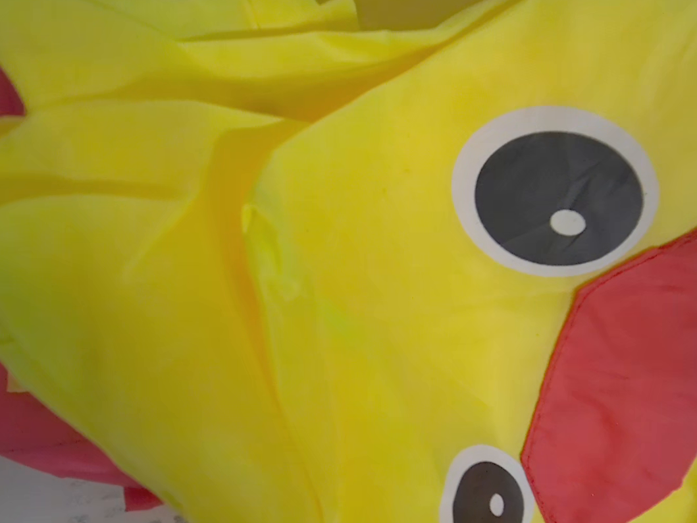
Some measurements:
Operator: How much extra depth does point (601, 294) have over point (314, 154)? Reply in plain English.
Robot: I'd say 45 mm.
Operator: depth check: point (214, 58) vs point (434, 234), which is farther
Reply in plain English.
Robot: Point (434, 234) is deeper.
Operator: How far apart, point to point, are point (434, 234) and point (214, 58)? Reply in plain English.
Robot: Close to 75 mm.
